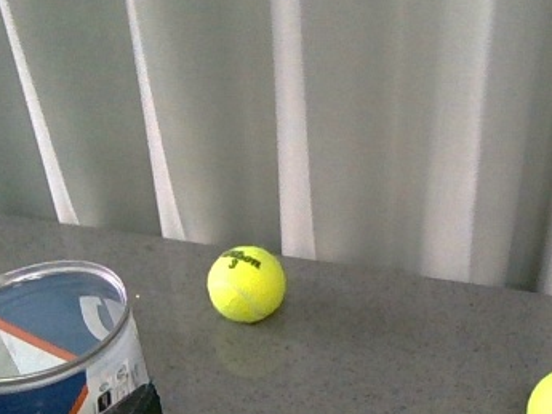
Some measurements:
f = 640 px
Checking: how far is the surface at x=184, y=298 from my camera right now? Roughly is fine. approximately 64 centimetres
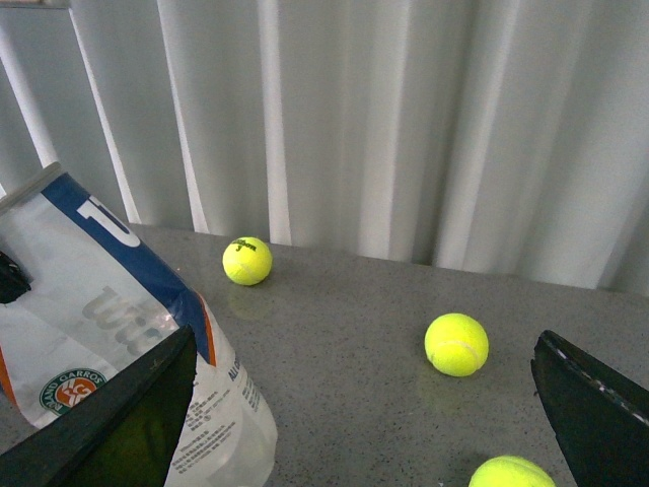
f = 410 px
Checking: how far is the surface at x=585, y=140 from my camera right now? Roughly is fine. approximately 52 centimetres
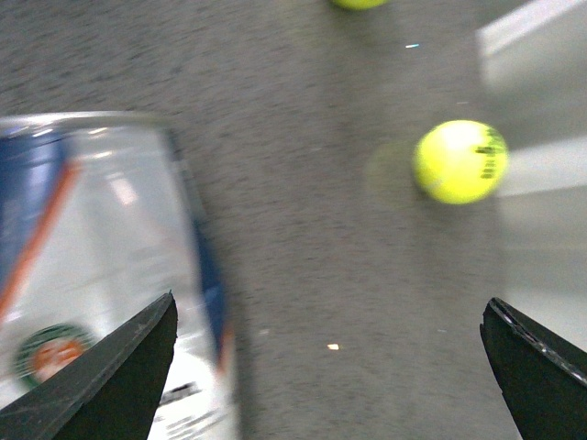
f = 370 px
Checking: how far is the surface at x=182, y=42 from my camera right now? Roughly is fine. approximately 23 centimetres
